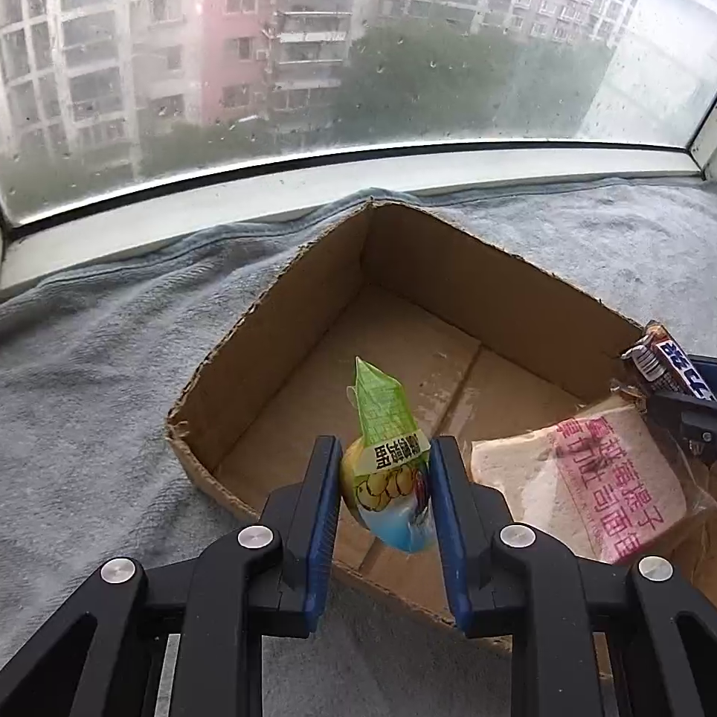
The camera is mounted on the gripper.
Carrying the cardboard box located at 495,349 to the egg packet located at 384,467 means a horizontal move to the left in the frame.
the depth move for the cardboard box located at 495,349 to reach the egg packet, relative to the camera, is closer
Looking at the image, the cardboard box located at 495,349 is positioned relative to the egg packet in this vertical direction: up.
